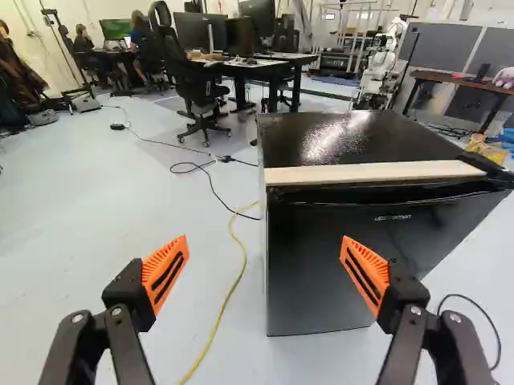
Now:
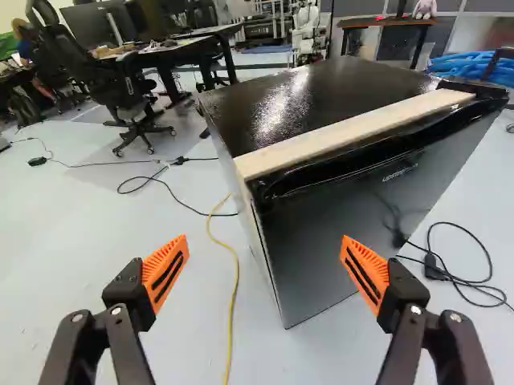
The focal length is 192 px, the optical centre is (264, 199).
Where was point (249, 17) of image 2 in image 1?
[328, 48]
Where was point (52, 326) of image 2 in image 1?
[84, 259]
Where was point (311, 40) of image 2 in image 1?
[380, 82]
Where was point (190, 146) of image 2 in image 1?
[239, 149]
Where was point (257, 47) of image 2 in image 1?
[327, 77]
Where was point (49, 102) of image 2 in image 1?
[141, 82]
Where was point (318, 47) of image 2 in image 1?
[385, 90]
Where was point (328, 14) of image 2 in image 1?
[404, 62]
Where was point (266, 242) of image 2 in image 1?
[270, 237]
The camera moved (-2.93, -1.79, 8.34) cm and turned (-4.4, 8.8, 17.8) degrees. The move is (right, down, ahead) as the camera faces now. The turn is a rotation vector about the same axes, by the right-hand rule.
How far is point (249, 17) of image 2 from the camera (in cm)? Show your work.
Same point in image 1: (328, 48)
Lens distortion: small
With the camera's turn undone = (328, 48) rotated by (4.4, -8.8, -17.8) degrees = (247, 18)
Disparity in x = 247 - 249 = -2 px, too small to triangulate
Estimated depth: about 464.3 cm
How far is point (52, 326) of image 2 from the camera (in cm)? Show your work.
Same point in image 1: (84, 259)
Lens distortion: too large to triangulate
Estimated depth: about 86.8 cm
